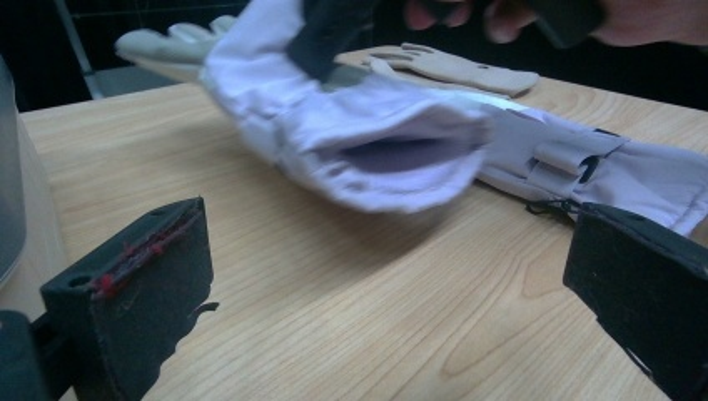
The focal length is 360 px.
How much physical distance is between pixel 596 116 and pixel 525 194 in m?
0.200

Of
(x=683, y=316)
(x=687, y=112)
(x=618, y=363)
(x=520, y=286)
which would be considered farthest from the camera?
(x=687, y=112)

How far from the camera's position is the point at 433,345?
5.86 inches

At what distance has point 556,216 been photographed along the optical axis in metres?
0.222

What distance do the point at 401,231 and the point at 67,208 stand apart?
21.6 centimetres

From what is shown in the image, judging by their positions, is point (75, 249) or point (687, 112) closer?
point (75, 249)

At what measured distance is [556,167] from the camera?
0.211 m

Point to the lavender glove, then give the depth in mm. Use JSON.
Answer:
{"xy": [368, 126], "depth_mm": 160}

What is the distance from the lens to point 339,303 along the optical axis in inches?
6.59

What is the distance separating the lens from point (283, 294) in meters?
0.172

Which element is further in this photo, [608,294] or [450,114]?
[450,114]

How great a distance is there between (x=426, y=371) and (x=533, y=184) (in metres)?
0.139

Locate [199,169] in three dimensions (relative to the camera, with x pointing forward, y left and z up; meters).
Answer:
(0.276, 0.118, 0.024)

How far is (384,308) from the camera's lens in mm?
165

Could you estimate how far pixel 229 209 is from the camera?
0.231 meters

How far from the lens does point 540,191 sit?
0.221 metres

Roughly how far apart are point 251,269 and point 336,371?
0.072 m

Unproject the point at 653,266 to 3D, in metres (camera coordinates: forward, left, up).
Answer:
(0.066, -0.055, -0.012)
